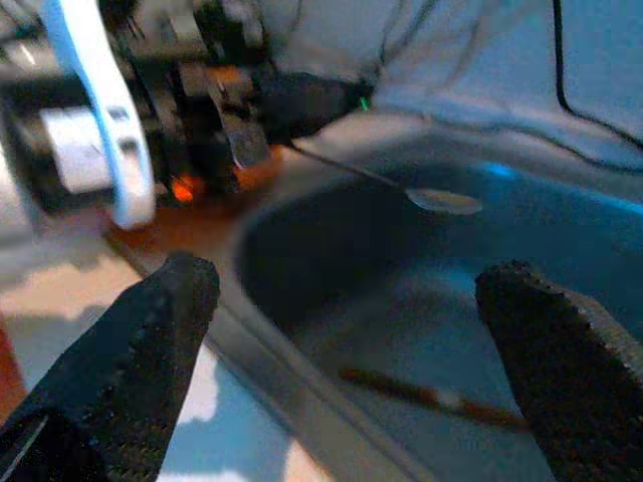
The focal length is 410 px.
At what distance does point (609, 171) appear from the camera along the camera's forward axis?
0.415 metres

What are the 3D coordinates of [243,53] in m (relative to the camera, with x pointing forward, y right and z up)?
(0.719, -0.141, 0.326)

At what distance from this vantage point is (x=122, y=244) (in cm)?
24.8

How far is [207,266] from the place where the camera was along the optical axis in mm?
97

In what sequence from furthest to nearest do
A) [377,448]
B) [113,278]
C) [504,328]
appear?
[113,278] > [377,448] > [504,328]

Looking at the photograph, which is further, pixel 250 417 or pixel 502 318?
pixel 250 417

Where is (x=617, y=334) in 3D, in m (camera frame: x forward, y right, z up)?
(0.066, 0.048, -0.016)

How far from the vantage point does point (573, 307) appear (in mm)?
71

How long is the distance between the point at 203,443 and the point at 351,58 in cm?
60.2

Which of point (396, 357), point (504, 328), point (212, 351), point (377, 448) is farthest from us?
point (396, 357)

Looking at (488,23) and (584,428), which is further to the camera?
(488,23)

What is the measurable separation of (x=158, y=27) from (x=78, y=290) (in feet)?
2.517

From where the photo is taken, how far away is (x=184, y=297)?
7.9cm

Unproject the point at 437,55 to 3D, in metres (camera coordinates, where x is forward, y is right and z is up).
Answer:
(0.528, 0.151, 0.237)

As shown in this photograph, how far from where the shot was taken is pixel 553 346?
0.075 meters

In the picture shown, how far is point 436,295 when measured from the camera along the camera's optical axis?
47.0 cm

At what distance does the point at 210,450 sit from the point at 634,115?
0.480 meters

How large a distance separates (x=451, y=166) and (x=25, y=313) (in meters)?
0.388

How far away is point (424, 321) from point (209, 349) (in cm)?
31.8

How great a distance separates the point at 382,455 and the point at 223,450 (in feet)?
0.181

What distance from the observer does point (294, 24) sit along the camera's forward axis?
27.50 inches

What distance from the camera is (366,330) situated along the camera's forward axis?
0.432 metres

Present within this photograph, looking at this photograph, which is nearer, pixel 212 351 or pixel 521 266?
pixel 521 266
